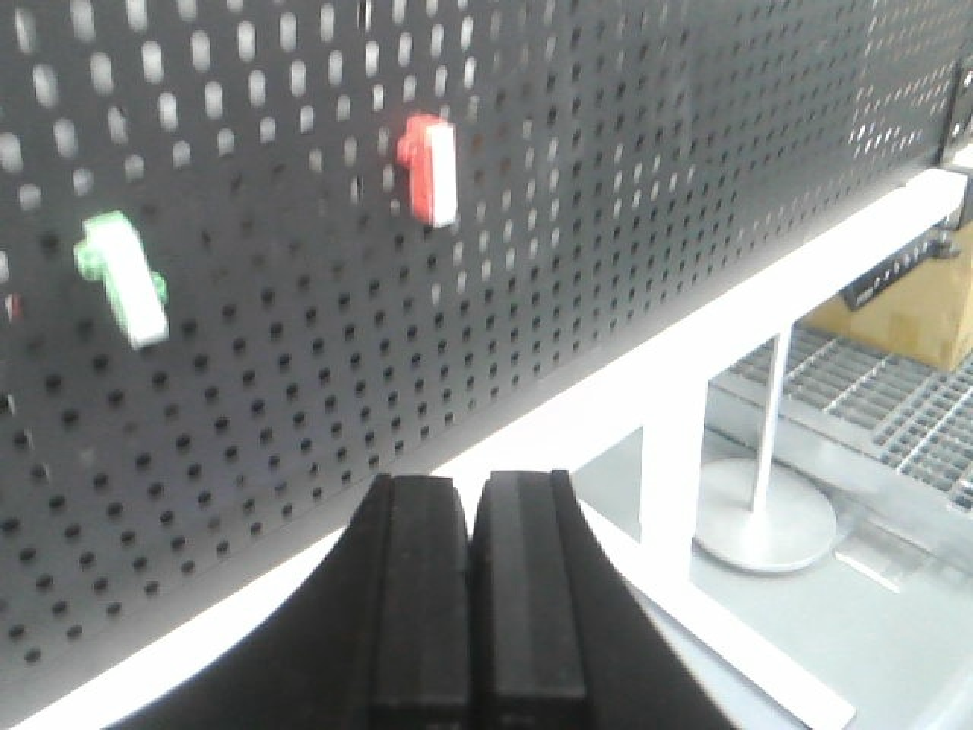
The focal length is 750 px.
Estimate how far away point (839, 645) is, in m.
1.203
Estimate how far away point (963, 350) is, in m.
1.400
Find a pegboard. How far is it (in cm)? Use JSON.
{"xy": [654, 148], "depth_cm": 42.4}
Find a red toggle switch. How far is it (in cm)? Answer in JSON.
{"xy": [427, 148], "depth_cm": 30.4}
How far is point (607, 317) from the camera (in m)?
0.461
